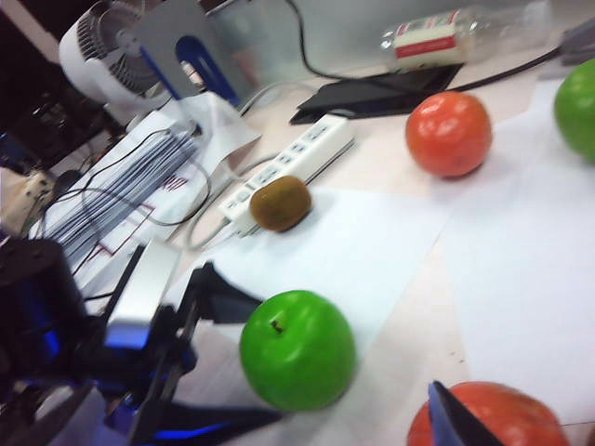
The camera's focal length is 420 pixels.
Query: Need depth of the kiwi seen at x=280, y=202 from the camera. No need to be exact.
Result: Its depth is about 46 cm.
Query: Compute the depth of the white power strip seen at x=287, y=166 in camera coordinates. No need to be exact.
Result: Its depth is about 53 cm.
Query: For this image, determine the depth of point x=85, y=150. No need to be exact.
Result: It's roughly 116 cm from the lens.
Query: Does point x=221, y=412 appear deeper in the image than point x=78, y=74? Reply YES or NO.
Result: NO
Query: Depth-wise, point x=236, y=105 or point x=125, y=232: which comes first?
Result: That would be point x=125, y=232.
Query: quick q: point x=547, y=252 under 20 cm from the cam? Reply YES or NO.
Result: NO
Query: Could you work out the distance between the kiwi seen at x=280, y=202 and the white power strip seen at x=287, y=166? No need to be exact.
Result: Straight line: 8 cm.
